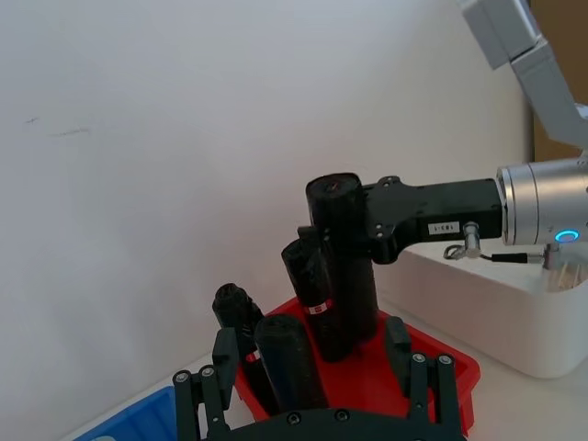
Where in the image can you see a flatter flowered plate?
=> I can't find the flatter flowered plate in this picture.
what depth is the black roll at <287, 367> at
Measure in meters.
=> Maybe 0.277 metres.
